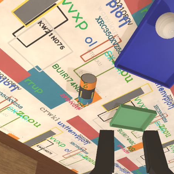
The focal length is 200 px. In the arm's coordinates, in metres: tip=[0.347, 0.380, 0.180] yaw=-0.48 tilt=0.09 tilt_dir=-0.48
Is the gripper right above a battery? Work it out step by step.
Battery: at (87, 88)
Spot straight below the gripper: (105, 7)
Gap right in the picture ≈ -0.039 m
Gap up in the picture ≈ -0.146 m
Picture right, in the arm's axes = (cos(yaw), sin(yaw)) = (cos(-0.48), sin(-0.48)) = (0.887, -0.462)
Picture up, in the arm's axes = (-sin(yaw), cos(yaw)) = (0.462, 0.887)
Move = gap right × picture right + gap up × picture up = -0.039 × (0.887, -0.462) + (-0.146) × (0.462, 0.887) = (-0.102, -0.111) m
New position = tip + move = (0.347, 0.380) + (-0.102, -0.111) = (0.245, 0.269) m
Length of the move = √((-0.102)² + (-0.111)²) = 0.151 m
Lined up (within 0.02 m)? 0.151 ≥ 0.02, so no
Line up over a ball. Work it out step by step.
Ball: at (168, 25)
Spot straight below the gripper: (105, 7)
Gap right in the picture ≈ 0.097 m
Gap up in the picture ≈ -0.014 m
Picture right, in the arm's axes = (cos(yaw), sin(yaw)) = (cos(-0.48), sin(-0.48)) = (0.887, -0.462)
Picture up, in the arm's axes = (-sin(yaw), cos(yaw)) = (0.462, 0.887)
Move = gap right × picture right + gap up × picture up = 0.097 × (0.887, -0.462) + (-0.014) × (0.462, 0.887) = (0.080, -0.057) m
New position = tip + move = (0.347, 0.380) + (0.080, -0.057) = (0.427, 0.323) m
Length of the move = √(0.080² + (-0.057)²) = 0.098 m
Lined up before moving (within 0.02 m)? 0.098 ≥ 0.02, so no
